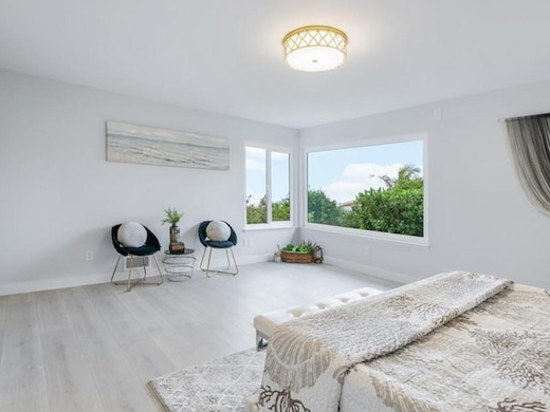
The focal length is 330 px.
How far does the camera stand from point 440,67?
3162 millimetres

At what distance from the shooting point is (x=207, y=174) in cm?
498

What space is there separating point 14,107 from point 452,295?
14.4 ft

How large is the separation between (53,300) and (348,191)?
4.28 meters

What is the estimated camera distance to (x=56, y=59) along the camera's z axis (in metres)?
3.07

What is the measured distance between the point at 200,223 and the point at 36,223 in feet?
6.60

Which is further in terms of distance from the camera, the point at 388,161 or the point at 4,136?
the point at 388,161

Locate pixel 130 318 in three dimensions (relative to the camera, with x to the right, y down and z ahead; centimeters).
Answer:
(-132, 103, 295)

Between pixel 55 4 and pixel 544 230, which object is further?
pixel 544 230

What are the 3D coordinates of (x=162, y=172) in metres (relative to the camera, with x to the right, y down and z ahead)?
(-1.57, -0.46, 4.54)

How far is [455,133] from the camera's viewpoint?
13.4 feet

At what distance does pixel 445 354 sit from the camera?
1166mm

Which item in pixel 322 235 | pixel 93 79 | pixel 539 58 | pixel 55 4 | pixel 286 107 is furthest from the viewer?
pixel 322 235

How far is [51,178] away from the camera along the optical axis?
12.1 ft

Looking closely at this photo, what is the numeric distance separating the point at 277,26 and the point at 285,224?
3943 millimetres

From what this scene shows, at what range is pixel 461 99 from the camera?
4018 millimetres

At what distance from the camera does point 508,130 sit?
3.63m

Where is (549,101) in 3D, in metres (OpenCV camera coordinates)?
(2.77, -1.05, 3.41)

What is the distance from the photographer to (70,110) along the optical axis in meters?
3.79

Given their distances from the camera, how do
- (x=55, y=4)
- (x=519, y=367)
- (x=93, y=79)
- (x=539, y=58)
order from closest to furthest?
1. (x=519, y=367)
2. (x=55, y=4)
3. (x=539, y=58)
4. (x=93, y=79)

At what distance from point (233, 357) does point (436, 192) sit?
334 centimetres

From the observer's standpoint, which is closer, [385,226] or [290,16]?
[290,16]

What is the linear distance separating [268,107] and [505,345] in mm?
4003
